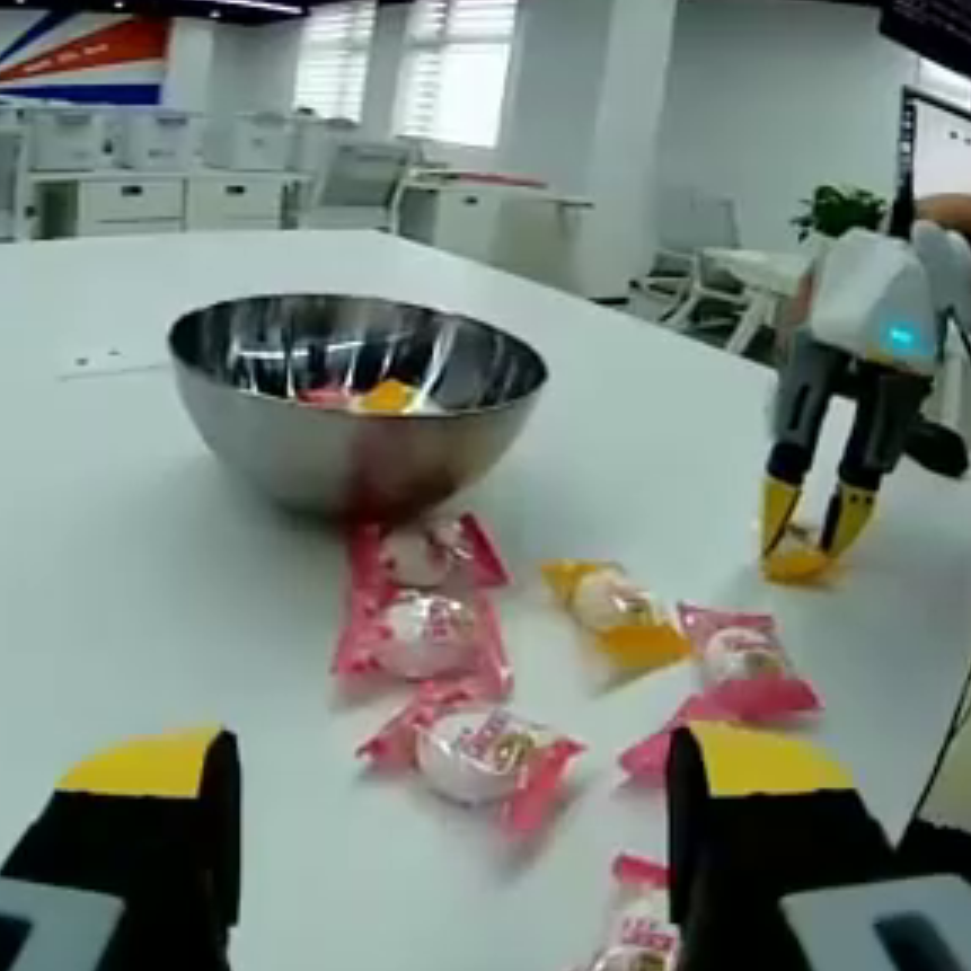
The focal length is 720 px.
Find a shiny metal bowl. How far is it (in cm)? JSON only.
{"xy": [248, 356], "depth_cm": 41.2}
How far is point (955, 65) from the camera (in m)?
0.67
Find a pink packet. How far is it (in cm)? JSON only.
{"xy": [475, 752], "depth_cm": 21.0}
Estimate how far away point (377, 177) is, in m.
2.86
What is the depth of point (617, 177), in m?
4.29
